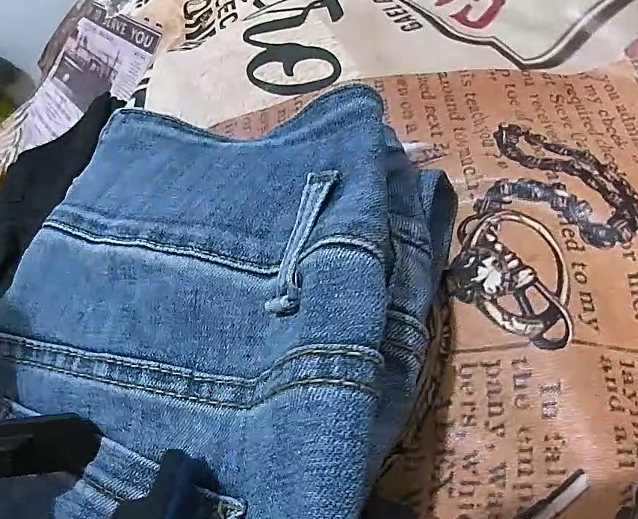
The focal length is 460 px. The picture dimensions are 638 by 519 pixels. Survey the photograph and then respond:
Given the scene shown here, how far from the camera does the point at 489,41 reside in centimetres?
22.4

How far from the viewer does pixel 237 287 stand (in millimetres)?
131

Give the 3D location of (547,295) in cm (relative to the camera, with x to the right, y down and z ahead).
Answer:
(7.5, 0.8, 13.7)

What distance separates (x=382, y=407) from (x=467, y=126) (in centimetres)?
13.9

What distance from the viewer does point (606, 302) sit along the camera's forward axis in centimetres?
13.1

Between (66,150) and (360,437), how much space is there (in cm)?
45.7

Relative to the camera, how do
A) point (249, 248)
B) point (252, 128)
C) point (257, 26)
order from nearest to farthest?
point (249, 248), point (252, 128), point (257, 26)

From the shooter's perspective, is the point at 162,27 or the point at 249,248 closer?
the point at 249,248

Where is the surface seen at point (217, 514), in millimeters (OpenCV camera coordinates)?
(-23, 59, 94)

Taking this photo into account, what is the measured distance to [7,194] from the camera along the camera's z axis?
0.45 m

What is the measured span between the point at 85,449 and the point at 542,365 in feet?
0.47

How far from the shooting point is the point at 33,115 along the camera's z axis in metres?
0.56

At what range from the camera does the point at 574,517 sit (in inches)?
3.72

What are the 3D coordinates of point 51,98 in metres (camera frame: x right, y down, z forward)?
(-0.363, -0.248, 0.547)

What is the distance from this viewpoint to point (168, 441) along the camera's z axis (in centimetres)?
11.6

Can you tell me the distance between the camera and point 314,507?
8.2 centimetres

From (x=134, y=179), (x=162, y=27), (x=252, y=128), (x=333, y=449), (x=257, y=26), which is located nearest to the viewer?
(x=333, y=449)

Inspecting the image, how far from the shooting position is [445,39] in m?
0.23

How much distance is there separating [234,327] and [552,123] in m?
0.16

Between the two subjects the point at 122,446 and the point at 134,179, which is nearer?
the point at 122,446

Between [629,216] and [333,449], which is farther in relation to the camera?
[629,216]

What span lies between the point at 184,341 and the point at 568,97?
0.663 feet

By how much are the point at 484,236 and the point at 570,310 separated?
0.130ft
